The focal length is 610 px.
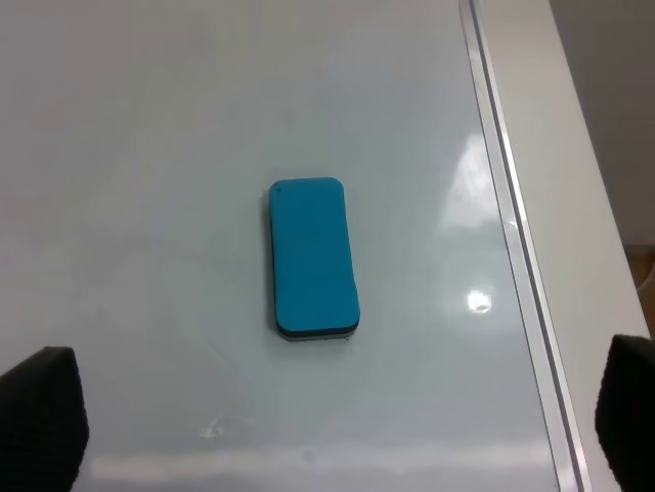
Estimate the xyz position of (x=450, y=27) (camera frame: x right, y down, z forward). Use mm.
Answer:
(112, -198, 553)

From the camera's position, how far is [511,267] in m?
0.436

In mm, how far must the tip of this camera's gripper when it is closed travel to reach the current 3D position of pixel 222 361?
268

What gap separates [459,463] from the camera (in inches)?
14.08

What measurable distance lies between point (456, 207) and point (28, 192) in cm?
30.1

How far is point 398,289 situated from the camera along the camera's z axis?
41.5cm

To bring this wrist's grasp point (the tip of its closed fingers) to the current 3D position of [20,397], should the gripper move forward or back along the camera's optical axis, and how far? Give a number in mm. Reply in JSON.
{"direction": "back", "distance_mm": 23}

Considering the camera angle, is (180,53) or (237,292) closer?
(237,292)

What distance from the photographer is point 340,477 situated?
0.348 m

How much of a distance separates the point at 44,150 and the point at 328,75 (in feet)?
0.734

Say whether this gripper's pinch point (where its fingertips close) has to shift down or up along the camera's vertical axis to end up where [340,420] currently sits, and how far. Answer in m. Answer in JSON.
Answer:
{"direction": "down", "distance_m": 0.070}

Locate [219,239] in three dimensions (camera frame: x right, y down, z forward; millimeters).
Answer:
(-72, -7, 421)

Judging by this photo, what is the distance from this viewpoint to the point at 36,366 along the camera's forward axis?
107mm

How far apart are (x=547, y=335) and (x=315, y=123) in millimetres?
230

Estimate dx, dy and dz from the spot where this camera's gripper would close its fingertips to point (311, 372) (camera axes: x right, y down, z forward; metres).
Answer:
(-0.013, 0.044, 0.259)

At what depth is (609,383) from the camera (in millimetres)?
119

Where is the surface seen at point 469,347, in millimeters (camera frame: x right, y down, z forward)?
(93, 63, 398)

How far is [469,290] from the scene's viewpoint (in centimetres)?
42.0

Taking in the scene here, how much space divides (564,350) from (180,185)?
0.937ft

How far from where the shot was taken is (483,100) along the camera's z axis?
1.688ft

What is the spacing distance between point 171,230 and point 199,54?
168 mm

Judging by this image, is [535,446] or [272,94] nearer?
[535,446]

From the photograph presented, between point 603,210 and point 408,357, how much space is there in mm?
209

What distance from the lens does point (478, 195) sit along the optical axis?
46.2cm

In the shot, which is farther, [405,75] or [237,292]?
[405,75]
